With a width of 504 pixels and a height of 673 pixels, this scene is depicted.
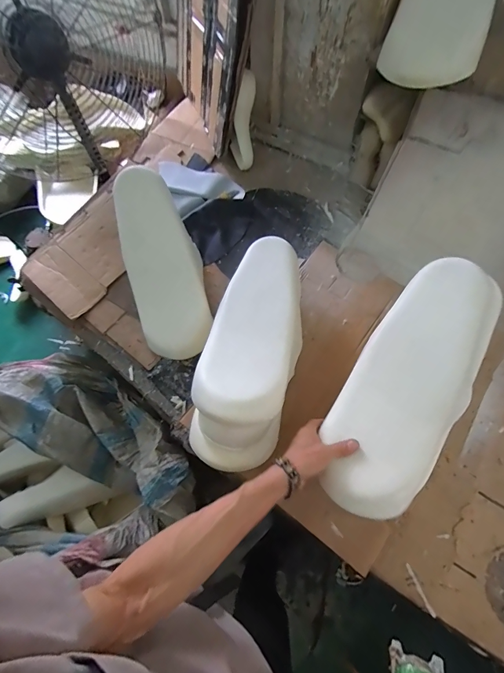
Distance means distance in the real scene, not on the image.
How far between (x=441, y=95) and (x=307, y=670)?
5.475ft

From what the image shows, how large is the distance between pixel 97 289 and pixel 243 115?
0.64 meters

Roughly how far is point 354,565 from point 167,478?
42.4cm

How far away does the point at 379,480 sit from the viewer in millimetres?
489

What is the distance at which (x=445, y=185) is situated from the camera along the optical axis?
75.1 cm

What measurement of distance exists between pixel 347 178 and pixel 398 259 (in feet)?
0.99

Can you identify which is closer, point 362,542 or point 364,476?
point 364,476

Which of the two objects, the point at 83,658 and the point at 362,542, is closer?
the point at 83,658

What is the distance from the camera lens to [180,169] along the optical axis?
1001 millimetres

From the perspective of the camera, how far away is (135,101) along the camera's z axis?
1.17m

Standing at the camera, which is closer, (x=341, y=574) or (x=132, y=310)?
(x=132, y=310)

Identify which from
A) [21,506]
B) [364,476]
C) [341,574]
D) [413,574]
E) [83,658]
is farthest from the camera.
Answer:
[341,574]

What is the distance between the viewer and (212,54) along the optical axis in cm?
90.2

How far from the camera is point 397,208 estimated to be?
0.81 metres

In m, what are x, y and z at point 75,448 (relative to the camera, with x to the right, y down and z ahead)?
(-0.478, 0.304, 0.870)

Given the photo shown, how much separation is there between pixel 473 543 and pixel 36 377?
1111 mm

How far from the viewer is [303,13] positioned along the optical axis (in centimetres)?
75.5

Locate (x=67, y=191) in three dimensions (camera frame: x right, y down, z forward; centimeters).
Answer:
(-67.5, -53.1, 117.7)

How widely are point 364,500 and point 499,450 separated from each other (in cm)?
40.8

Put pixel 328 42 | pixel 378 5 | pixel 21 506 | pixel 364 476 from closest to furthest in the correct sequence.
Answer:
1. pixel 364 476
2. pixel 378 5
3. pixel 328 42
4. pixel 21 506

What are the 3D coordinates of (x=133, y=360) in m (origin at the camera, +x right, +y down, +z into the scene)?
(-0.298, 0.061, 0.809)

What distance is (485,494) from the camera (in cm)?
64.0

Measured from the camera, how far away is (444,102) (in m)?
0.66
